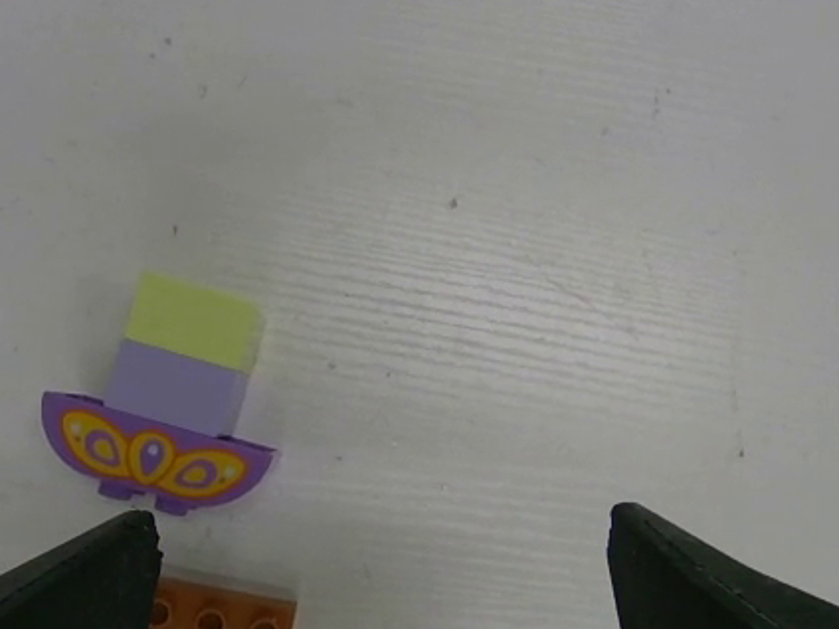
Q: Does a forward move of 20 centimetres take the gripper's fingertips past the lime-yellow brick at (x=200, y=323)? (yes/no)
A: yes
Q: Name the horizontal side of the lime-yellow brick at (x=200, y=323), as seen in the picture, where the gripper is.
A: right
